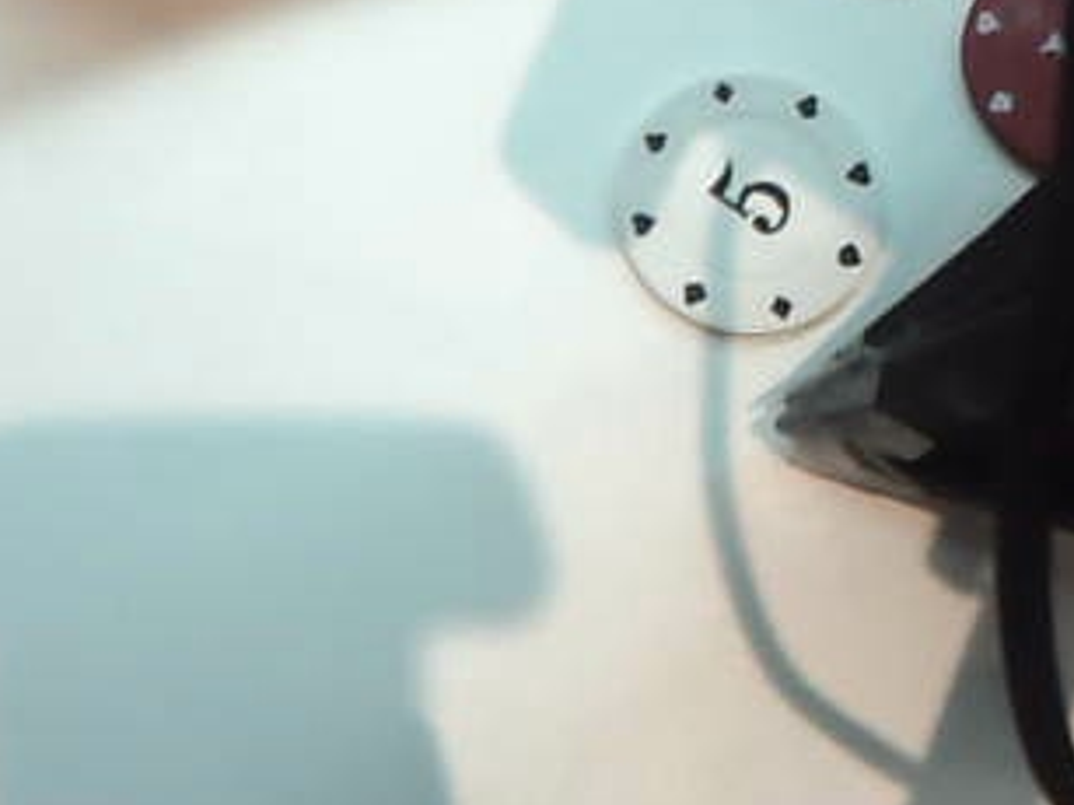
Input: Treated as a south-up map, would the white chip seen at 750,183 lie to the south of the red chip seen at 1016,26?
Output: no
Input: An arrow in the image starts at the red chip seen at 1016,26 and ends at the white chip seen at 750,183. Ignoring vertical movement, which way does it point, right or left?
Output: left
Input: If the image were flipped top to bottom before planning, on which side, left or right, would the white chip seen at 750,183 appear?
Output: right
